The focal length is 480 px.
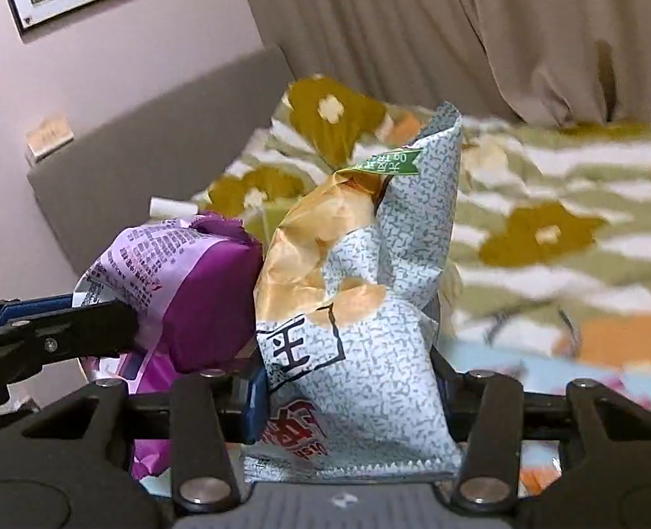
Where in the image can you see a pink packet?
(214,305)

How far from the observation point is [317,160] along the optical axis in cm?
136.0

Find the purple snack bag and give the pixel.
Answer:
(189, 287)

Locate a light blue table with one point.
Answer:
(521,365)

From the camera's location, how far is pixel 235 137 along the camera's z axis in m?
1.58

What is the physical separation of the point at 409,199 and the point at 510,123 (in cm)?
141.7

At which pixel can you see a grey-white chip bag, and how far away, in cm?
(362, 332), 11.1 cm

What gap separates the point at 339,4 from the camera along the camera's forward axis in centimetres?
149.8

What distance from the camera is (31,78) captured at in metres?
1.12

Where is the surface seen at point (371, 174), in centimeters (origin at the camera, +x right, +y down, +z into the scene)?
(1.3, -2.6, 13.5)

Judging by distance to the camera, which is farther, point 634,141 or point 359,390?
point 634,141

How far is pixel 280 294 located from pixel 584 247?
2.577ft

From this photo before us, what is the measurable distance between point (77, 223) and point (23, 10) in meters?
0.68

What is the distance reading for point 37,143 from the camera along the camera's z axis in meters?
1.14

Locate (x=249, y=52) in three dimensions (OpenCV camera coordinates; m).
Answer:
(-0.305, -0.835, 1.734)

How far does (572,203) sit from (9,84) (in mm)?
1486

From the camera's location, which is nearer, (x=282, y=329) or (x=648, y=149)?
(x=282, y=329)

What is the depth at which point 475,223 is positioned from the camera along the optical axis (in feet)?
3.15

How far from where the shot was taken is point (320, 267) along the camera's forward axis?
126mm

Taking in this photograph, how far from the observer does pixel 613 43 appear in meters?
0.97

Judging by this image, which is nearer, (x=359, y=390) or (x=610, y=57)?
(x=359, y=390)
